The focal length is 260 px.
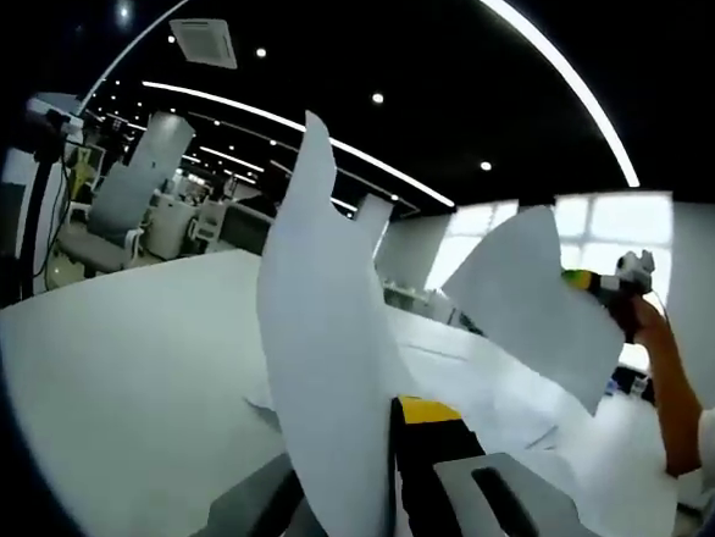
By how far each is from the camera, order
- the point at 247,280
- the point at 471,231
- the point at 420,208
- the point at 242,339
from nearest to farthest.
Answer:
the point at 242,339, the point at 247,280, the point at 471,231, the point at 420,208

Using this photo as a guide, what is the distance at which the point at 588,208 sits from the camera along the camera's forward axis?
2.029 meters

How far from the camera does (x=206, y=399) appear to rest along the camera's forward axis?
133 millimetres

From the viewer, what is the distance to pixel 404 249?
6419mm

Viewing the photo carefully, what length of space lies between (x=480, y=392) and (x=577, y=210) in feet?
10.433

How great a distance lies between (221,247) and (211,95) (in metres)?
3.504

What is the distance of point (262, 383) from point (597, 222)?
325.6cm

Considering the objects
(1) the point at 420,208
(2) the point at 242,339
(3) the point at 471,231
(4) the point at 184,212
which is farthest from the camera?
(1) the point at 420,208

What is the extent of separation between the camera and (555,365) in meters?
0.245

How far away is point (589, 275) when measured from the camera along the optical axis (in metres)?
0.269

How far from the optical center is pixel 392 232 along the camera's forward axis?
7328mm

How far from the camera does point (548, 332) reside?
267 mm

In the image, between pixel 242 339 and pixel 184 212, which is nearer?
pixel 242 339

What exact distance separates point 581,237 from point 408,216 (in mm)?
5034

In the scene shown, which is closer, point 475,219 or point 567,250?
point 567,250

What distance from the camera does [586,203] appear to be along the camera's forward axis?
2076 millimetres

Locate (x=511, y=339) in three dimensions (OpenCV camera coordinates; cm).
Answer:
(19.9, 9.3, 28.2)

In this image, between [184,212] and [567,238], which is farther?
[184,212]

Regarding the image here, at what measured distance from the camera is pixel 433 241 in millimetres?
5253

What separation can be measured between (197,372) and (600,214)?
11.007ft

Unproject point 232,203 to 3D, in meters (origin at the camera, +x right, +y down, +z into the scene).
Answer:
(-0.883, -0.453, 1.608)

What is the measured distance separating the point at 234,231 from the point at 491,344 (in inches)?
68.77

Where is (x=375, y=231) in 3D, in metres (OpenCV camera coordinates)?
(0.420, -0.895, 6.144)
